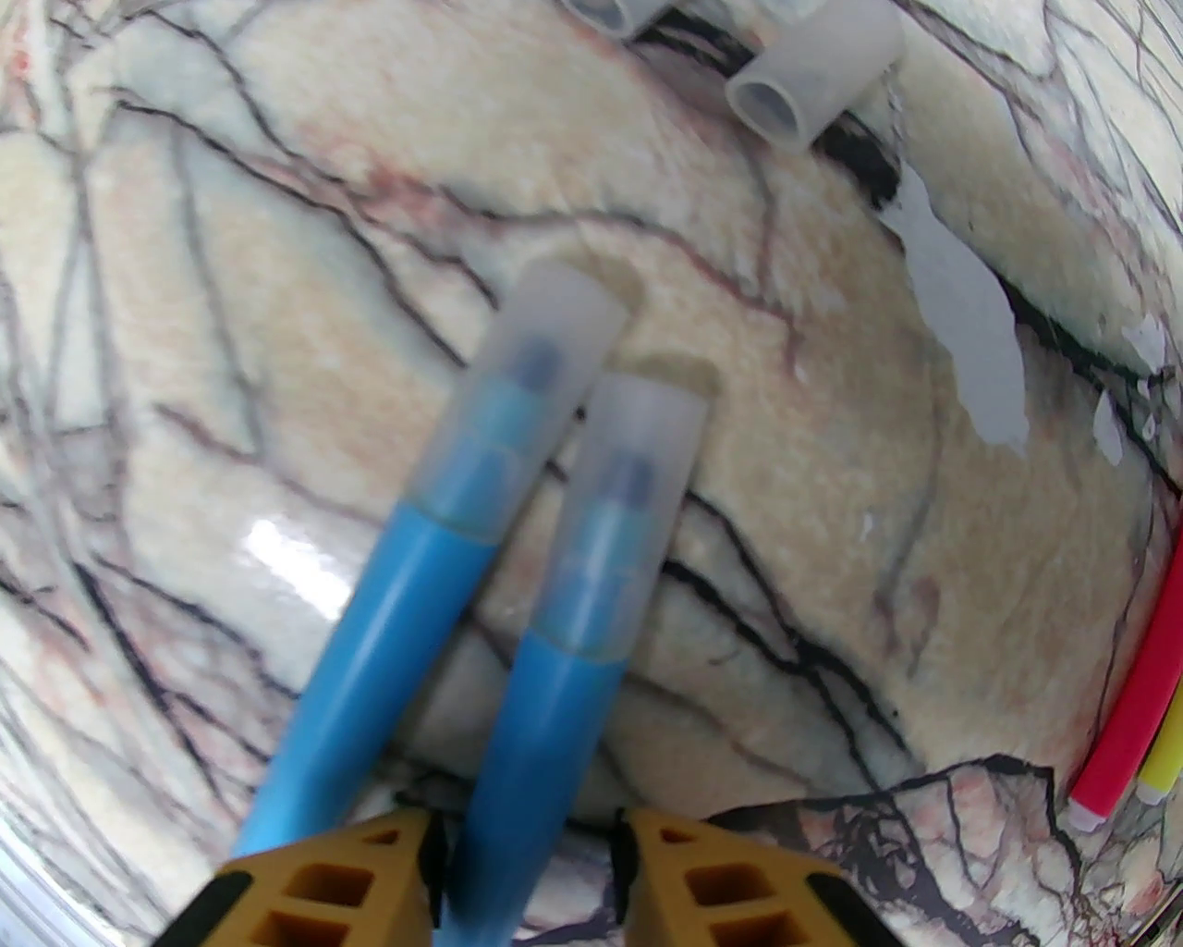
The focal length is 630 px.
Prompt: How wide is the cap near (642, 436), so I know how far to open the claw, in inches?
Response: Roughly 0.6 inches.

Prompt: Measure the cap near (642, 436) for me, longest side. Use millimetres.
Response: Roughly 37 millimetres.

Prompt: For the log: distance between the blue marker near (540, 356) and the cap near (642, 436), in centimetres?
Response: Roughly 1.7 centimetres.

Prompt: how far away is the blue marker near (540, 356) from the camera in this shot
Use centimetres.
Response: Roughly 8.2 centimetres.

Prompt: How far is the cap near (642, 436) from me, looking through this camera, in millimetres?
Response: Roughly 80 millimetres.

